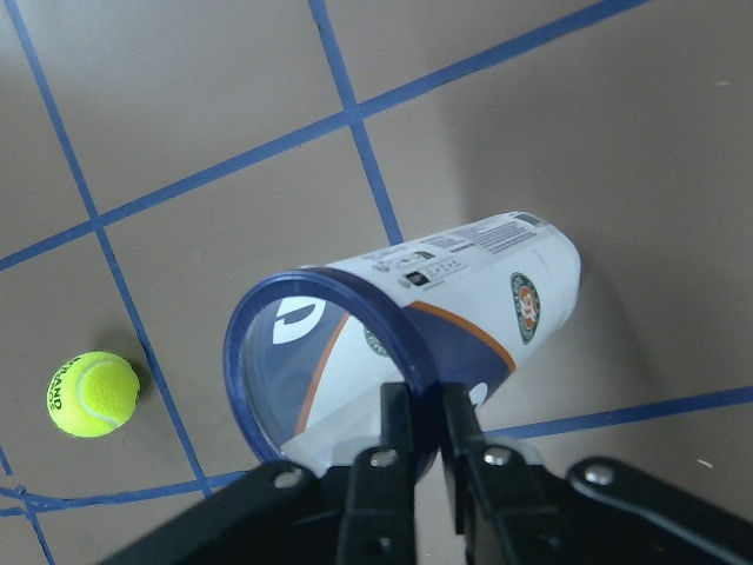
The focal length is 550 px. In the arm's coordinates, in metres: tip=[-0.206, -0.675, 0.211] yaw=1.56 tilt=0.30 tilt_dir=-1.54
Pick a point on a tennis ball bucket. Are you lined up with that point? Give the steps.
Tennis ball bucket: pixel (455, 305)
Going straight down, the gripper lands at: (425, 414)
Gap right in the image ~ 0.003 m
Gap up in the image ~ 0.025 m
Image right, in the arm's axes = (cos(yaw), sin(yaw)) = (cos(1.56), sin(1.56)) = (0.011, 1.000)
Image up, in the arm's axes = (-sin(yaw), cos(yaw)) = (-1.000, 0.011)
Move = gap right * image right + gap up * image up = 0.003 * (0.011, 1.000) + 0.025 * (-1.000, 0.011) = (-0.025, 0.003) m
Target = tip + move = (-0.206, -0.675) + (-0.025, 0.003) = (-0.231, -0.672) m
Distance to move = sqrt((-0.025)**2 + 0.003**2) = 0.025 m
Lined up (within 0.02 m)? 0.025 >= 0.02, so no
